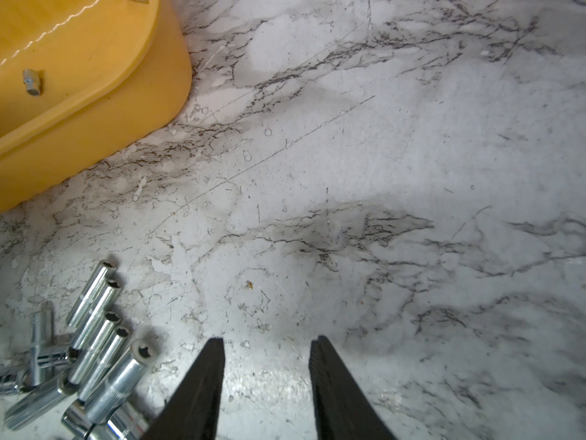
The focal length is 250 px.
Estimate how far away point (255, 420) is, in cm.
15.3
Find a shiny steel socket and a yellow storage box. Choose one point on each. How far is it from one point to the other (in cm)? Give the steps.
Shiny steel socket: pixel (111, 393), depth ≈ 15.8 cm
Yellow storage box: pixel (103, 52), depth ≈ 21.5 cm
Gap in the image plane ≈ 24.3 cm
Depth gap = 21.5 - 15.8 = 5.7 cm
Straight-line distance = sqrt(gap in the image plane^2 + depth gap^2) = sqrt(24.3^2 + 5.7^2) = 25.0 cm
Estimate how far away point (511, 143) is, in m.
0.15
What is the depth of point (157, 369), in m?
0.17
